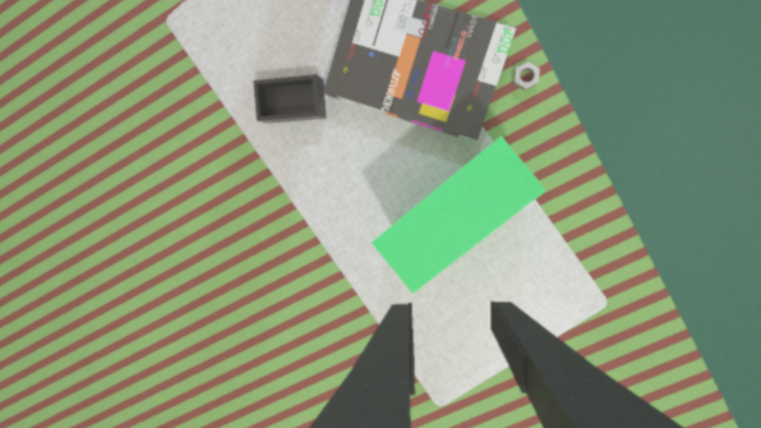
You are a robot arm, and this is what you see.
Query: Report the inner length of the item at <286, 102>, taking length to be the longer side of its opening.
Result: 0.068 metres.
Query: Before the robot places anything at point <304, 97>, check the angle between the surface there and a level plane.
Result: 0 degrees.
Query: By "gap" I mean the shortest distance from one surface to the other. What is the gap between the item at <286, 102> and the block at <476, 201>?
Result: 0.152 metres.
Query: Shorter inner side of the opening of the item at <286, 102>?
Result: 0.038 metres.
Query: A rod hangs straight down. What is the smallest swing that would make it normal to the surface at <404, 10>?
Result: 0 degrees.
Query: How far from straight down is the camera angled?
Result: 13 degrees.
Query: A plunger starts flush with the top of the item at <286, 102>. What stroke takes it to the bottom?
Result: 0.021 metres.
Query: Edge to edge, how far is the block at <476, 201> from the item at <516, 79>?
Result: 0.070 metres.
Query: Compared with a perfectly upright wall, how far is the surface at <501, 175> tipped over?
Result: 90 degrees.
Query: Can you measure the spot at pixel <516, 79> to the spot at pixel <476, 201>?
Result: 0.172 metres.
